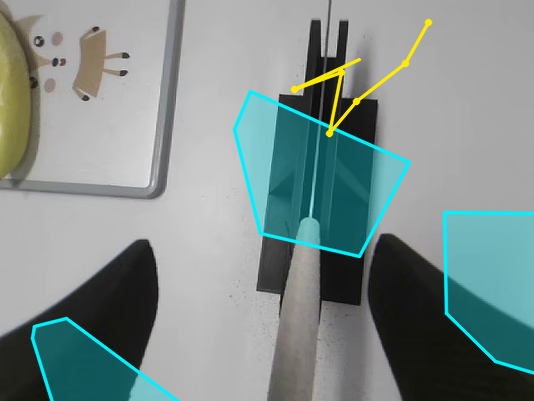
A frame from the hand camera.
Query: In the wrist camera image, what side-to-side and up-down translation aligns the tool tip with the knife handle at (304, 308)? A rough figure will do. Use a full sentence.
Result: Aiming the tool tip at the knife handle at (304, 308) without moving forward requires 1 in right and 2 in down.
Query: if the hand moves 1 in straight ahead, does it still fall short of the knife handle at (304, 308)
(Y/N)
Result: Y
